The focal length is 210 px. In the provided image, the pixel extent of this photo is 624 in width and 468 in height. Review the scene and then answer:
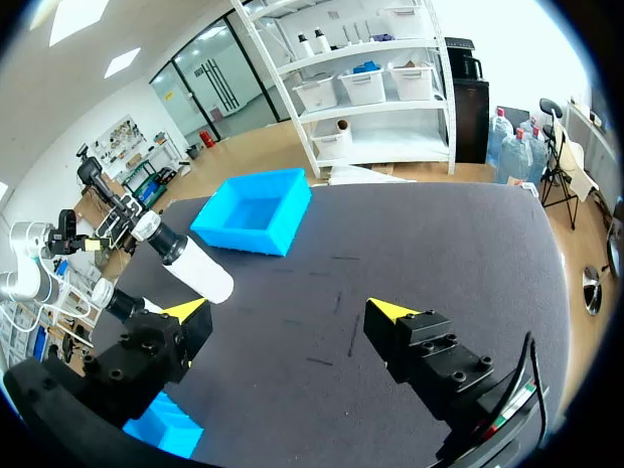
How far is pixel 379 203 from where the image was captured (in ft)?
1.237

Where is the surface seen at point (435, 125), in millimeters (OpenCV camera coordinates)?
(1063, -904, 1411)

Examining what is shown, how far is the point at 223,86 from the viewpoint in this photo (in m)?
2.865

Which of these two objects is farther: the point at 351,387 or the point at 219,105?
the point at 219,105

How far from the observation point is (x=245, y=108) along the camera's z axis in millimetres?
3222

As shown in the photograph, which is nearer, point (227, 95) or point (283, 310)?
point (283, 310)

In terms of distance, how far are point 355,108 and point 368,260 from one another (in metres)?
1.226

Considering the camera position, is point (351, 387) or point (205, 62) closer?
point (351, 387)

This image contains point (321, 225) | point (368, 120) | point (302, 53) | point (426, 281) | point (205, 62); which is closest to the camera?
point (426, 281)

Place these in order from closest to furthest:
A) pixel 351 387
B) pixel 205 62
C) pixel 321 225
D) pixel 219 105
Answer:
pixel 351 387, pixel 321 225, pixel 205 62, pixel 219 105

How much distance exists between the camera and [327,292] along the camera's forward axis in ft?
0.992

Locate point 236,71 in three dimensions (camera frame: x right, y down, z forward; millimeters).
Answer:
(-1217, -2712, 2621)

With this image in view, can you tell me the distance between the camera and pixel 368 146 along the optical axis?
1.569 m

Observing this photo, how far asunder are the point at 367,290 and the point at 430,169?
1474 mm

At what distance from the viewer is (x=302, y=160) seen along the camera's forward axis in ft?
7.084

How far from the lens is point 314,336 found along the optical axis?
0.264m

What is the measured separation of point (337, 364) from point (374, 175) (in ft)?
4.554

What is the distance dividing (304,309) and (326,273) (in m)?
0.065

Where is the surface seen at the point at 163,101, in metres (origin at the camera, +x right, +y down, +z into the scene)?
(-3.225, -2.948, 3.149)

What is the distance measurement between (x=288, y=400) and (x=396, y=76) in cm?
142.9

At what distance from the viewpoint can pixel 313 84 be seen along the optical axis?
1162 mm

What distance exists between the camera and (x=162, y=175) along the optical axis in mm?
3392

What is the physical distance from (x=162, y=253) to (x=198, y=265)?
0.199ft
